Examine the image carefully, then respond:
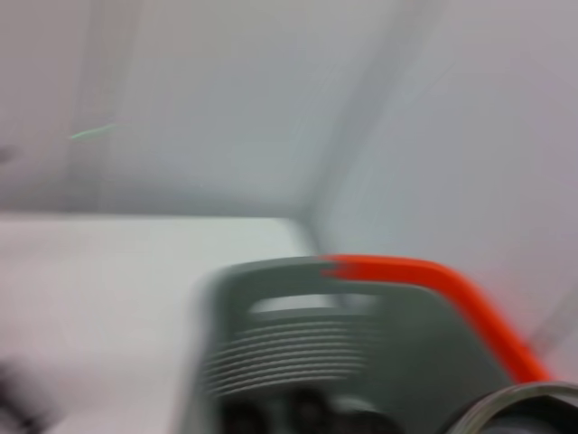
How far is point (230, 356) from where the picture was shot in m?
0.493

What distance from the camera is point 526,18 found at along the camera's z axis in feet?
1.679

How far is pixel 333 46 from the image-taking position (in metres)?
0.696

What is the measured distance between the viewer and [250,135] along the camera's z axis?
0.763 meters

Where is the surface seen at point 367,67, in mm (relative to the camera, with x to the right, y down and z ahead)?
(97, -201, 728)

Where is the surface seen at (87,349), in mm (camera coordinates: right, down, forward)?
(-211, 133, 563)

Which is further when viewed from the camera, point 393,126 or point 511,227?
point 393,126

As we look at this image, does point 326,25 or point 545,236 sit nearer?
point 545,236

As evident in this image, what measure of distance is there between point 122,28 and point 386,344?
452 mm

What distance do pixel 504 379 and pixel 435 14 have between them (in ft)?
1.313

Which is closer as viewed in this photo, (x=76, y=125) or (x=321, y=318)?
(x=321, y=318)

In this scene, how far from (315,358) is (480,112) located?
29.6cm

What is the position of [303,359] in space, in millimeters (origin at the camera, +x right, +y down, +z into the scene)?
(10, 138, 539)

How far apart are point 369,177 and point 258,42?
218mm

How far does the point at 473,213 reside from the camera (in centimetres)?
54.4

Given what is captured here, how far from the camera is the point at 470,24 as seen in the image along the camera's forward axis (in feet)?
1.885

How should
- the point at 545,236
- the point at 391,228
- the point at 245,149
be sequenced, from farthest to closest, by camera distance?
the point at 245,149 → the point at 391,228 → the point at 545,236

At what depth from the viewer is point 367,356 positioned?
55.9 centimetres

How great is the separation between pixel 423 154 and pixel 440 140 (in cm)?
2.9

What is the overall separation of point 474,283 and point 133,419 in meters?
0.348

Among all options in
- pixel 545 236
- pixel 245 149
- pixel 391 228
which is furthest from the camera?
pixel 245 149

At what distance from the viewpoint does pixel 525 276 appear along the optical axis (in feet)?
1.564

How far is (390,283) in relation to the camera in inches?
19.86
